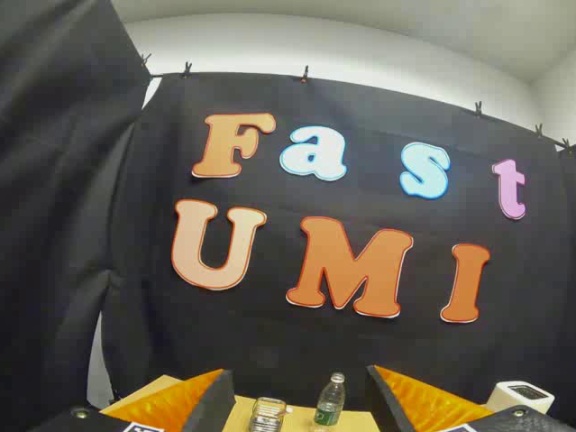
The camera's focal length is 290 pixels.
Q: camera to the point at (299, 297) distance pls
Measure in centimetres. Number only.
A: 87.8
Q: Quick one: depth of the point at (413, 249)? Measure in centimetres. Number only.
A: 88.4
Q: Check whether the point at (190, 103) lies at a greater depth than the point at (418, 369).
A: Yep.
